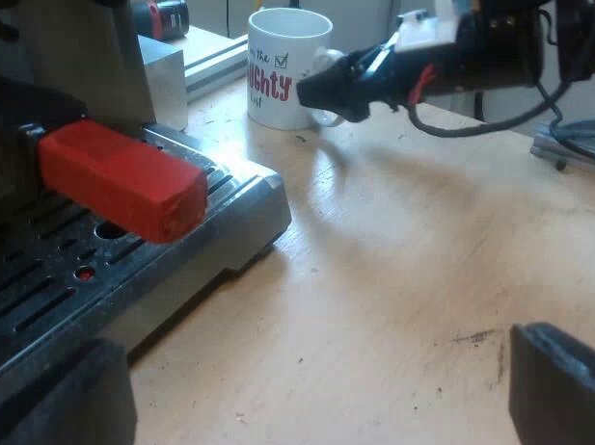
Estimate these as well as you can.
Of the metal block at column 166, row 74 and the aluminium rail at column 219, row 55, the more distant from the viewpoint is the aluminium rail.
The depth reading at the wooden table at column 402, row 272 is 17.0 inches.
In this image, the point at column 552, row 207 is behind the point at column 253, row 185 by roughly 4.2 inches.
